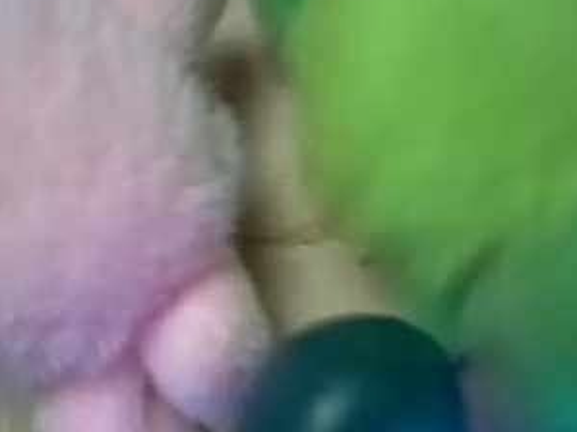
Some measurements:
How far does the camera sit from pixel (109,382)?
67 millimetres from the camera.
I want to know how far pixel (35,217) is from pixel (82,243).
About 5 millimetres, straight-line.
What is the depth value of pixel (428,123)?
About 54 millimetres.
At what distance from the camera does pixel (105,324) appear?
Somewhere near 63 millimetres.
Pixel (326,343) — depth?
Close to 66 millimetres.
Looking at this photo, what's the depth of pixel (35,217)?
Somewhere near 59 millimetres.
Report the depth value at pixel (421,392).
The depth is 64 millimetres.
